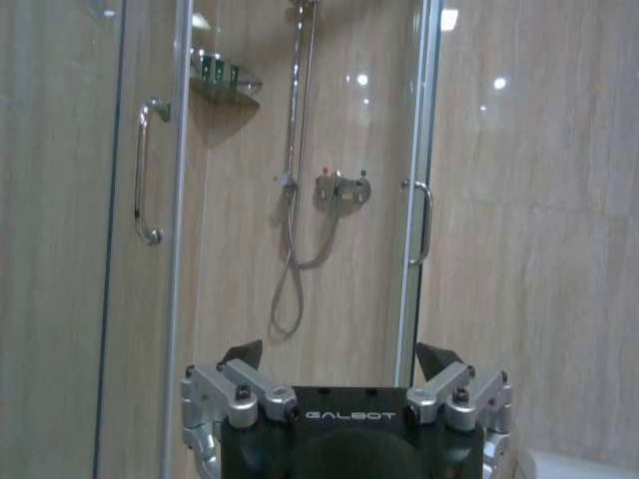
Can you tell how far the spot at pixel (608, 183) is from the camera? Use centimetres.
106.6 centimetres
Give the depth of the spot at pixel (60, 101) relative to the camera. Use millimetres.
541 millimetres
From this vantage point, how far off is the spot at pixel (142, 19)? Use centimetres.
48.6 centimetres
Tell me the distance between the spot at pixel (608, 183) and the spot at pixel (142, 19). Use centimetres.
133.9 centimetres
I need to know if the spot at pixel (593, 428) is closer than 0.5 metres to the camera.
no
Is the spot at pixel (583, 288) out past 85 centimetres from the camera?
yes
